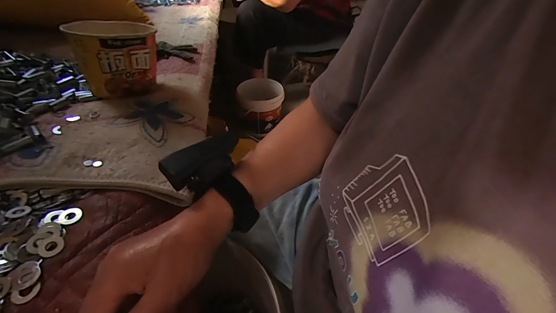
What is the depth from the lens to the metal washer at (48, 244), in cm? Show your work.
Edges: (37, 245), (64, 245)
Physical size across the line of sight ≈ 2.8 cm
Size in pixels = 64 - 37 = 27 px
Focal length ≈ 270 px
Depth = focal length * physical size / size in pixels = 270 * 2.8 / 27 = 28.0 cm
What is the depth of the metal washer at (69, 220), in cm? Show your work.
Edges: (55, 221), (82, 212)
Physical size across the line of sight ≈ 3.2 cm
Size in pixels = sqrt((82 - 55)^2 + (221 - 212)^2) = 28 px
Depth = focal length * physical size / size in pixels = 270 * 3.2 / 28 = 30.9 cm
